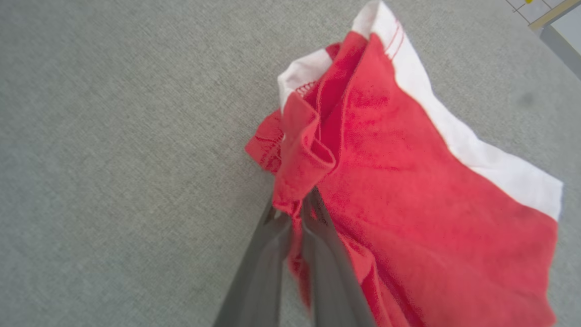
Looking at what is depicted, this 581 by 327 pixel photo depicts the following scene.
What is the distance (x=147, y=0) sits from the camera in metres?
0.153

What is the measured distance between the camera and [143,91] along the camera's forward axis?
0.471 feet

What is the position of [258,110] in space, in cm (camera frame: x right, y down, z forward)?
(-1.9, -3.2, 15.2)

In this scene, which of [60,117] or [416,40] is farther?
[416,40]

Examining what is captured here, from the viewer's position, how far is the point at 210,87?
0.150m

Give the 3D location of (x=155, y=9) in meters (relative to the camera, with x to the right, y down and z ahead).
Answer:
(-0.085, -0.097, 0.153)

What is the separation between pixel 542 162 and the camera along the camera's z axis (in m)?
0.190

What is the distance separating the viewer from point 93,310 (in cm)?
12.9

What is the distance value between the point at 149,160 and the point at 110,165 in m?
0.021

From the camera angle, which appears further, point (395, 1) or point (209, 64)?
point (395, 1)

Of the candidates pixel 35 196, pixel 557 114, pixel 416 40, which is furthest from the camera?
pixel 557 114

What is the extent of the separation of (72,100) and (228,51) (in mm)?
94

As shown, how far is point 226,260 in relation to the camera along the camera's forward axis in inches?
5.44

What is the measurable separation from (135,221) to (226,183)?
0.174 ft

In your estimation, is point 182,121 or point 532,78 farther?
point 532,78

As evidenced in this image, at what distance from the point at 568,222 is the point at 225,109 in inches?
10.38

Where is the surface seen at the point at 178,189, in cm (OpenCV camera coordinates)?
(-6.3, 1.5, 13.9)

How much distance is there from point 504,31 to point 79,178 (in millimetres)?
343

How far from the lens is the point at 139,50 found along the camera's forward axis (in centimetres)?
14.7

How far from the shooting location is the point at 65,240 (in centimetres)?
13.0

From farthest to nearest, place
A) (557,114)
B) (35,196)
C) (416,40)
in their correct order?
(557,114) > (416,40) > (35,196)

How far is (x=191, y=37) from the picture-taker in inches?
6.03

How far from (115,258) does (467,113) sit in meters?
0.246
